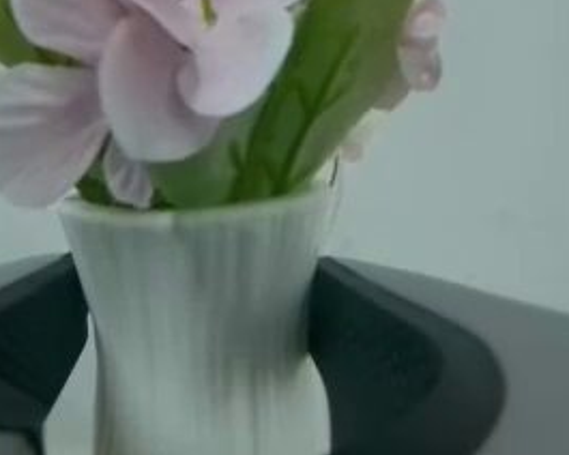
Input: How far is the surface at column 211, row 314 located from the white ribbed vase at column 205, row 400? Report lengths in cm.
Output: about 3 centimetres
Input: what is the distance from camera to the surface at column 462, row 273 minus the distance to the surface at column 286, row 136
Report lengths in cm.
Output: about 39 centimetres
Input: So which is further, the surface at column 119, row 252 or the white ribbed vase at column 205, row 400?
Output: the white ribbed vase at column 205, row 400
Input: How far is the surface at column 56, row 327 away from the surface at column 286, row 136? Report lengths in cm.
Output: about 8 centimetres
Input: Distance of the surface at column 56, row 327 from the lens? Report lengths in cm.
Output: about 7 centimetres
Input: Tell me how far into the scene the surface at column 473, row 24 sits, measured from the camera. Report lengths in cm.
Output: about 35 centimetres
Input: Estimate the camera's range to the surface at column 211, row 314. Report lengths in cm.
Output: about 8 centimetres
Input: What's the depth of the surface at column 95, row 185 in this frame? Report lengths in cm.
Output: about 6 centimetres
